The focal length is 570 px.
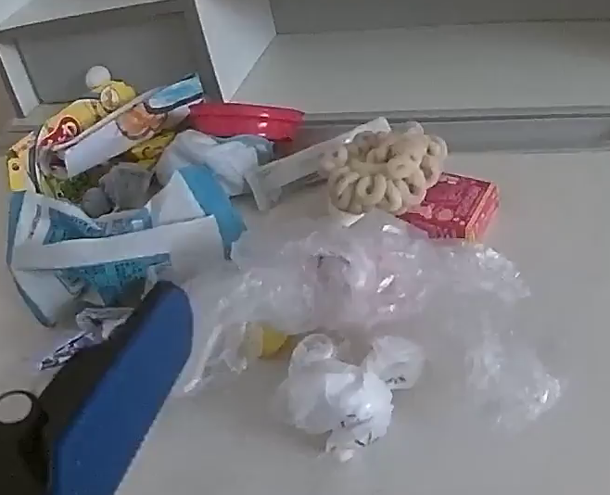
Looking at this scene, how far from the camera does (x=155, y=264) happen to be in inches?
11.19

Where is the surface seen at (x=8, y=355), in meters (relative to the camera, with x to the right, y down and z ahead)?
(-0.185, 0.074, 0.318)

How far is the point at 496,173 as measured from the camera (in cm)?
34.0

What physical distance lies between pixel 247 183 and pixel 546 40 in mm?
306

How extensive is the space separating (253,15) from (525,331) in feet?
1.31

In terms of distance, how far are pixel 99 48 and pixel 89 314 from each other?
0.31 m

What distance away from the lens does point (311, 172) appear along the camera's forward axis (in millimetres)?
358

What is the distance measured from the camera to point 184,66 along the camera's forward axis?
0.48 m

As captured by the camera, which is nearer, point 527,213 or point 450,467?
point 450,467

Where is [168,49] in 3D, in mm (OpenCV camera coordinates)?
(-125, -166, 474)

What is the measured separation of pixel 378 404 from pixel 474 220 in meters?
0.12

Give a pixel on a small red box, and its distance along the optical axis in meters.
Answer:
(457, 208), 0.300 meters

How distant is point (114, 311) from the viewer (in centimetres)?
29.1

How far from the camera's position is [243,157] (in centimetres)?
35.6

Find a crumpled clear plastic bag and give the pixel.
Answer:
[387,291]

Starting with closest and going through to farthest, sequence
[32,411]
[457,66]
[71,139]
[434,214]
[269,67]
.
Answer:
[32,411], [434,214], [71,139], [457,66], [269,67]

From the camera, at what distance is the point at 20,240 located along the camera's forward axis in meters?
0.31

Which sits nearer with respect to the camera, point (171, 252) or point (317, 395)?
point (317, 395)

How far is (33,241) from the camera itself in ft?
1.00
